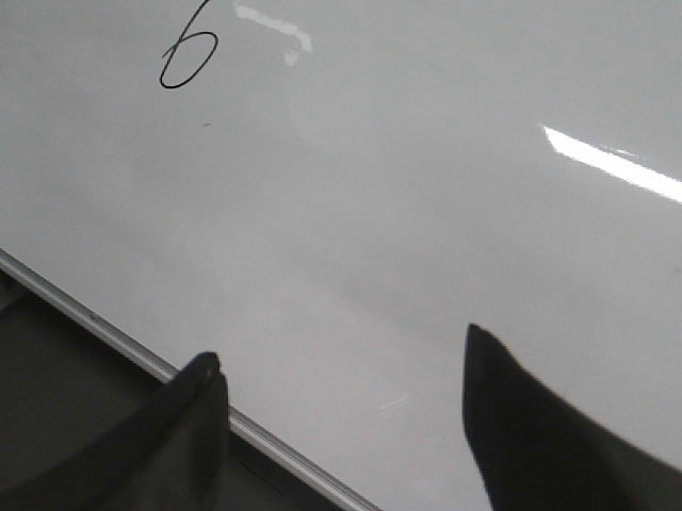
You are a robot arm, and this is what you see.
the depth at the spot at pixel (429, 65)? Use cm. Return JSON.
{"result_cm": 33.4}
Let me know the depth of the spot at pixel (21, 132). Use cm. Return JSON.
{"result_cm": 47.0}
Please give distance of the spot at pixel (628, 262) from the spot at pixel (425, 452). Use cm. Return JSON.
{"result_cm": 18.6}
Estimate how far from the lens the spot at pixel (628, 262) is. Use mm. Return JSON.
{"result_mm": 306}
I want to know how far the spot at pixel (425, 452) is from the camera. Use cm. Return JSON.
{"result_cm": 37.4}
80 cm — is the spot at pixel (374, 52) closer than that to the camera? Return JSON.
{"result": true}
